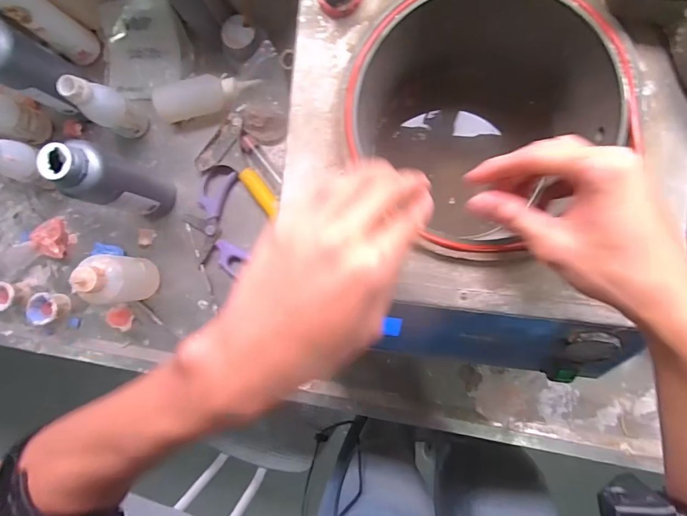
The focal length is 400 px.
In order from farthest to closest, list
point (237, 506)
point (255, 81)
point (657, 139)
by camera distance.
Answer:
point (237, 506), point (255, 81), point (657, 139)

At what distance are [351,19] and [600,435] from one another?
57.6 cm

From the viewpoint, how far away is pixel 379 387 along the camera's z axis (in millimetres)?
560

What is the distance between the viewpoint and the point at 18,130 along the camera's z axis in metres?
0.609

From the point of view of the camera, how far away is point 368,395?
555 millimetres

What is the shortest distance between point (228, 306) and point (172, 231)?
17.75 inches

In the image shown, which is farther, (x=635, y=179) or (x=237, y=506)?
(x=237, y=506)

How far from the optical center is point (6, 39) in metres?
0.473

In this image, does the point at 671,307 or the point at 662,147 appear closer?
the point at 671,307

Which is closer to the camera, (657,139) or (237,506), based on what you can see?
(657,139)

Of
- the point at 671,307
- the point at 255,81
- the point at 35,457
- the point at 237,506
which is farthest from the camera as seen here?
the point at 237,506

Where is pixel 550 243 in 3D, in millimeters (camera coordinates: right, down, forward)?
(122, -9, 237)

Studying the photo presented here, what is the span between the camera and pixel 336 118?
329 mm

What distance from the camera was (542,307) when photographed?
0.313 meters

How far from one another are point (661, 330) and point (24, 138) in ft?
2.652

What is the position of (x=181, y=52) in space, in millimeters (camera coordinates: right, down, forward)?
(-240, -304, 594)

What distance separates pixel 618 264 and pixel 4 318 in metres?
0.810

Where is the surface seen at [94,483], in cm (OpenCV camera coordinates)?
(-13.6, 12.3, 21.9)

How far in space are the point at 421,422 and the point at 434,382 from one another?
2.22 inches

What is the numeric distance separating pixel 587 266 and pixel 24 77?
0.644m

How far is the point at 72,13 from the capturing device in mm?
566

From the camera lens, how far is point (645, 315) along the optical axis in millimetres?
212

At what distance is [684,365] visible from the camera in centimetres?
20.7
